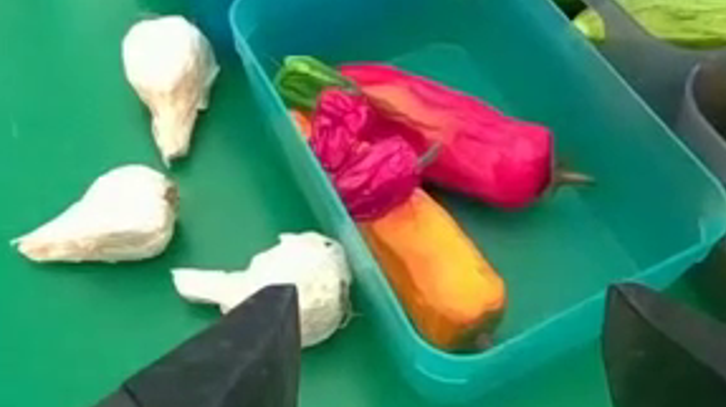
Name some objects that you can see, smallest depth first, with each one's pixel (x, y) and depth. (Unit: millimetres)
1. white garlic bulb: [314, 264], 302 mm
2. red pepper: [373, 178], 315 mm
3. white garlic bulb: [127, 213], 327 mm
4. red pepper: [494, 157], 339 mm
5. white garlic bulb: [170, 64], 366 mm

